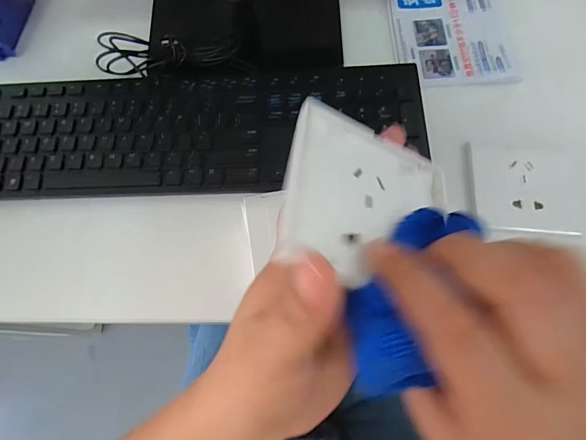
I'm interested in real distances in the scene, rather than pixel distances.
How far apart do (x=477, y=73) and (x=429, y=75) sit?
45mm

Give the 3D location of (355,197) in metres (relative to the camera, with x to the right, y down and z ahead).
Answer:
(0.029, -0.011, 0.177)

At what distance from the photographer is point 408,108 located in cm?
34.7

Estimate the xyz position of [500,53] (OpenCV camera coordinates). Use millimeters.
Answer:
(205, -167, 387)

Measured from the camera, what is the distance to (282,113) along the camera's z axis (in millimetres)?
344

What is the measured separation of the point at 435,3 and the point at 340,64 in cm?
13.4

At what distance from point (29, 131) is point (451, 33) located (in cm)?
43.8

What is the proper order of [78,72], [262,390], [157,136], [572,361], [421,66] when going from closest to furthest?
1. [572,361]
2. [262,390]
3. [157,136]
4. [421,66]
5. [78,72]

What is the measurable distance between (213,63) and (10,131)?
0.681 ft

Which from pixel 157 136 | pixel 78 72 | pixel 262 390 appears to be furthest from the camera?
pixel 78 72

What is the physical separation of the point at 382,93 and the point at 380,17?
113 millimetres

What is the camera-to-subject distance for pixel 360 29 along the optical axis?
39.9 cm

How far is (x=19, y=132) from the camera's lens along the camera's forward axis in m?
0.330

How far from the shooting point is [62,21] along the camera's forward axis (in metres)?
0.417

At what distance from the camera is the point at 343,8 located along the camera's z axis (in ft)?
1.324

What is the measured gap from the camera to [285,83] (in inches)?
13.95

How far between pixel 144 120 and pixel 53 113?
93mm

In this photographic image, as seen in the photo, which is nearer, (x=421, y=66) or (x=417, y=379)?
(x=417, y=379)

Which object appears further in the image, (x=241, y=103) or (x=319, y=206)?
(x=241, y=103)

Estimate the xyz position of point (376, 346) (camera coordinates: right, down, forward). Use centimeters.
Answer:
(3.0, 4.6, 13.7)

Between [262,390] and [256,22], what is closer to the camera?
[262,390]

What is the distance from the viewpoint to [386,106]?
1.140ft

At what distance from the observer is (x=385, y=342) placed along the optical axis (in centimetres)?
13.7
